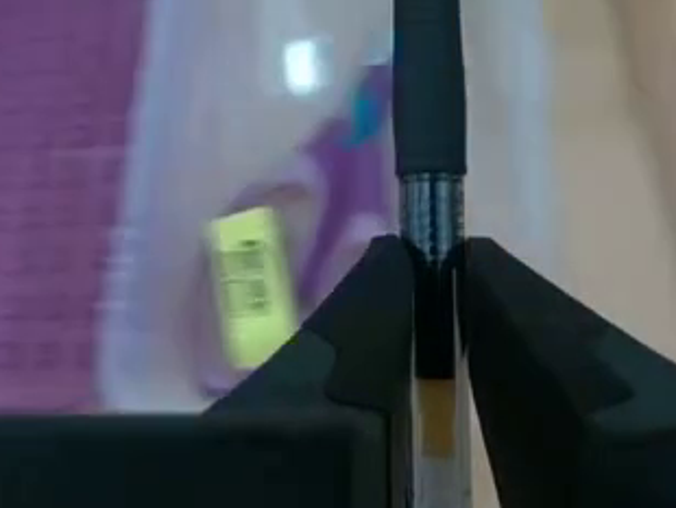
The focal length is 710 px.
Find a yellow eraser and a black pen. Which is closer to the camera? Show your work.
Yellow eraser: pixel (254, 293), depth ≈ 22.1 cm
Black pen: pixel (428, 59), depth ≈ 10.7 cm
Depths: 10.7 < 22.1
Answer: black pen
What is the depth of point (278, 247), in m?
0.23
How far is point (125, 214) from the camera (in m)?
0.26
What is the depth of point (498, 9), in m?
0.27
